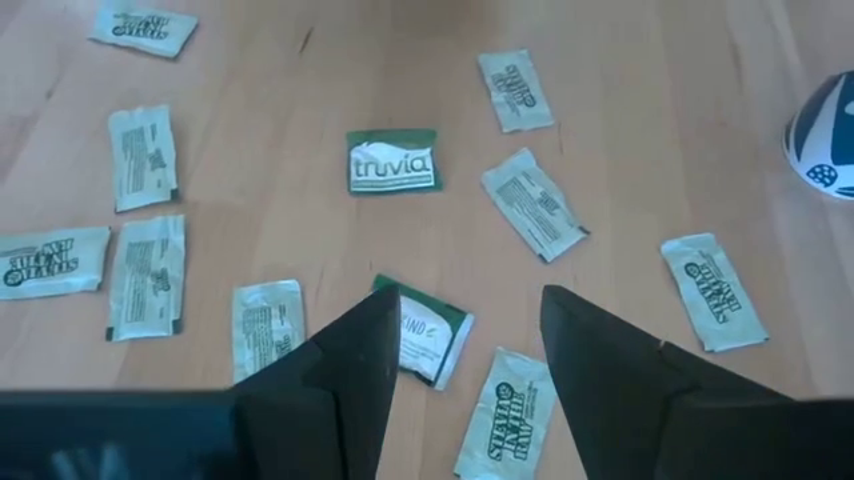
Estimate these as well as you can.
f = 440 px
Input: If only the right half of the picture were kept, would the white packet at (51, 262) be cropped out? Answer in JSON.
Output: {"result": "yes"}
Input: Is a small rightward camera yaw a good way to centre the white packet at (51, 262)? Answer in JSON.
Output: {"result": "no"}
